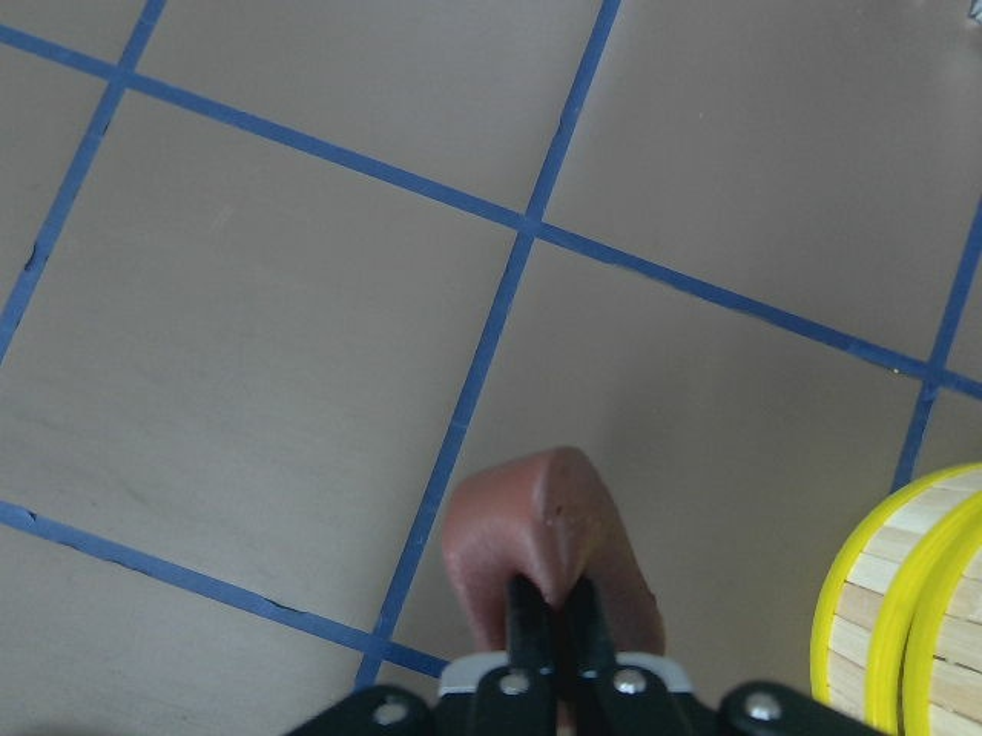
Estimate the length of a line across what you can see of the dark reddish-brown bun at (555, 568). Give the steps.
Real span ~ 4.1 cm
Endpoints: (462, 608), (629, 538)
Apparent span = sqrt((629 - 462)**2 + (608 - 538)**2) = 181 px
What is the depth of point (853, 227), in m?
0.406
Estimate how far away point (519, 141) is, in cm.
40.0
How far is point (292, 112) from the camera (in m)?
0.394
